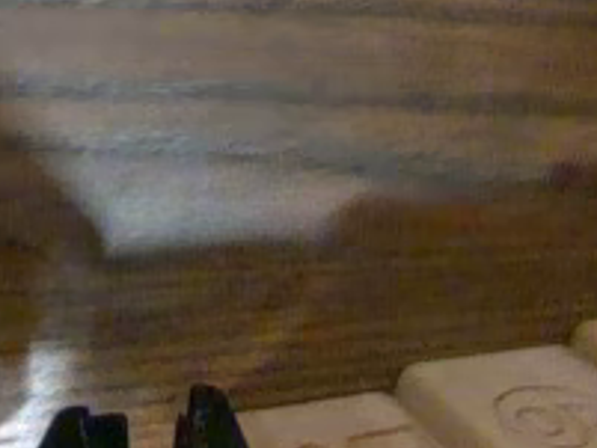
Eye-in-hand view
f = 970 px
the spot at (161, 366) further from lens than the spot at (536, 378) No
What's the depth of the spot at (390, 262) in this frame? Approx. 124 millimetres
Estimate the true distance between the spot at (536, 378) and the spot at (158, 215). Approx. 61 millimetres
